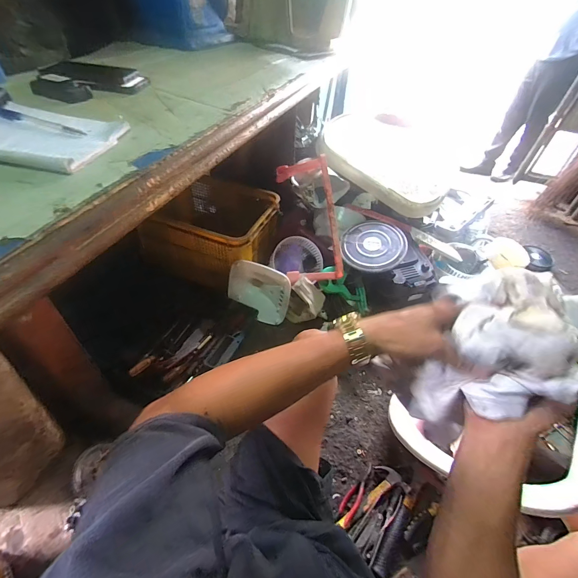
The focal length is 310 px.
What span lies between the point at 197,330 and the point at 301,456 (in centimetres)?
67.2

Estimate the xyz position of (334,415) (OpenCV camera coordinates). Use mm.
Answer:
(142, 400, 983)

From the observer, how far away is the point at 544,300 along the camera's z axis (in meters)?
0.33

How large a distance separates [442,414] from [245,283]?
0.94 meters

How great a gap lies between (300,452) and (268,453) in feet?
0.23

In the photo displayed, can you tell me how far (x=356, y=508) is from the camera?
0.81 metres

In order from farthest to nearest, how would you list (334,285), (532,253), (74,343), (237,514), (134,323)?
(532,253) > (334,285) > (134,323) > (74,343) > (237,514)

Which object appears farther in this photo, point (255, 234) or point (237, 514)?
point (255, 234)

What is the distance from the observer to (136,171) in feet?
1.42

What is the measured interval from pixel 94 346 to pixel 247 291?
537mm

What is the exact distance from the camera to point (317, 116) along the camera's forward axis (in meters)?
1.68

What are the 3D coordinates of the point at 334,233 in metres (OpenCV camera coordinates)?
(0.161, -0.193, 1.091)

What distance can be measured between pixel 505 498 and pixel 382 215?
1120 millimetres

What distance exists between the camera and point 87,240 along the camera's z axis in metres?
0.36

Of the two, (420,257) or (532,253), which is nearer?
(420,257)

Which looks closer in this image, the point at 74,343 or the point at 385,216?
the point at 74,343

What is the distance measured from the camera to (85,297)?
3.136 ft

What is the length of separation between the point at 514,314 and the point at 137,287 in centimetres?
104.2

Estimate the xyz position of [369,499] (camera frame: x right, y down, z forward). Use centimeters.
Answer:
(21.1, 55.3, 81.8)

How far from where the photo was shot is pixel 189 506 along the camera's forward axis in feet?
0.73

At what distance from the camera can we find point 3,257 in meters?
0.31

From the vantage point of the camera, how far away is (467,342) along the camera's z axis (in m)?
0.32

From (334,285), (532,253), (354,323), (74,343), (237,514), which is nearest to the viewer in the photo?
(354,323)
